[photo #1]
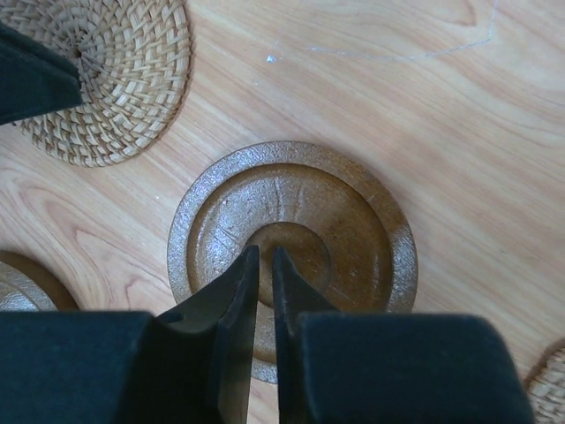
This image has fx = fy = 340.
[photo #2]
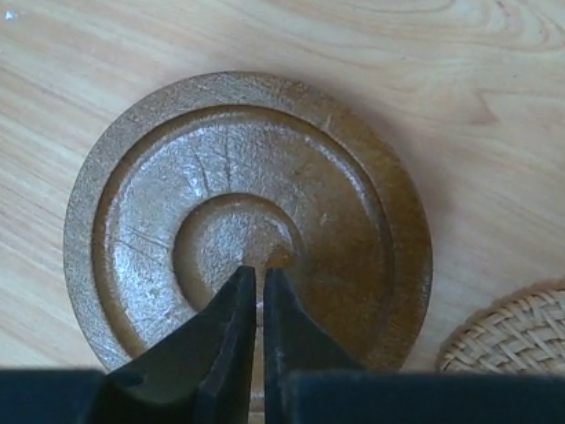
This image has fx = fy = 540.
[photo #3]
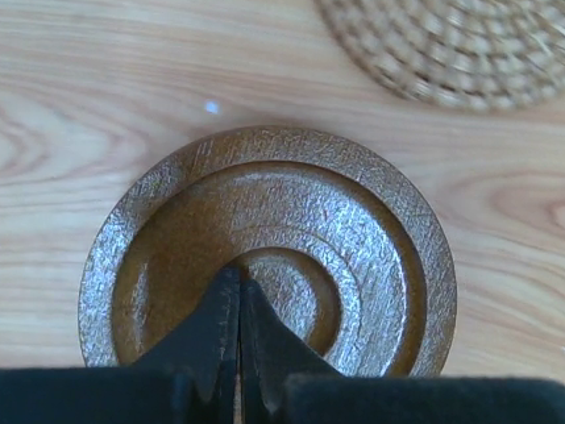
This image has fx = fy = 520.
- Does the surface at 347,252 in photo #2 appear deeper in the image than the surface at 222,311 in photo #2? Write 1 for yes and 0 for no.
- 1
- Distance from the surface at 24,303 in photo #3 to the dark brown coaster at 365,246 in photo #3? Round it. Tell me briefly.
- 10cm
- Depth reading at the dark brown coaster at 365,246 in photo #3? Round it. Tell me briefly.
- Somewhere near 14cm.
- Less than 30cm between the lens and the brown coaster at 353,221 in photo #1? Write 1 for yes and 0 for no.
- 1
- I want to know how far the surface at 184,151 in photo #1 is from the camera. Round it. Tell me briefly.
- 16cm or so.
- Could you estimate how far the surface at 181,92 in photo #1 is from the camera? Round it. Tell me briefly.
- It's about 15cm away.
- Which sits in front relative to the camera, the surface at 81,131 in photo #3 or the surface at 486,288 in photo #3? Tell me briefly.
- Going with the surface at 81,131 in photo #3.
